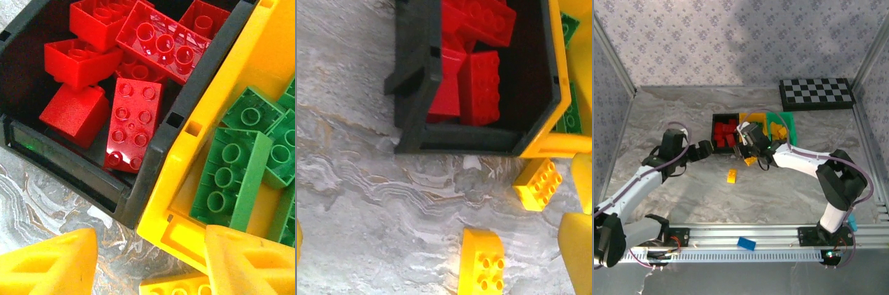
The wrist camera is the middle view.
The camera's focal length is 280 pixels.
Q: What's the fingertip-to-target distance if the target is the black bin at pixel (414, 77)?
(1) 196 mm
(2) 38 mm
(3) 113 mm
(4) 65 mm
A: 3
